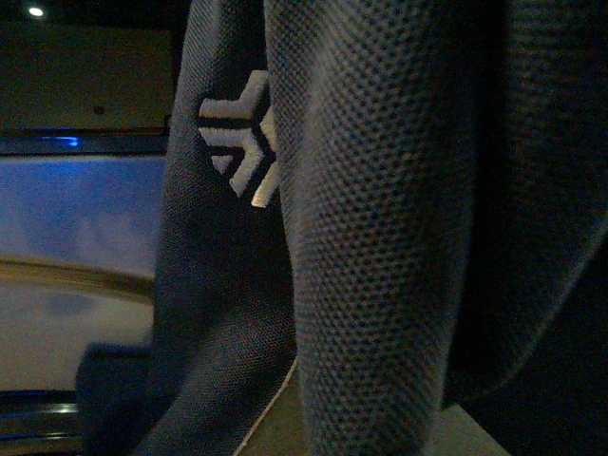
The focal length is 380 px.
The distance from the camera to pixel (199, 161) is 9.3 cm.
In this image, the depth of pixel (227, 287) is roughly 10.1 cm.
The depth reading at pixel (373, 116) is 5.3 cm.
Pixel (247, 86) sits 8.5 cm from the camera.
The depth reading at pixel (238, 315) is 10.0 cm.
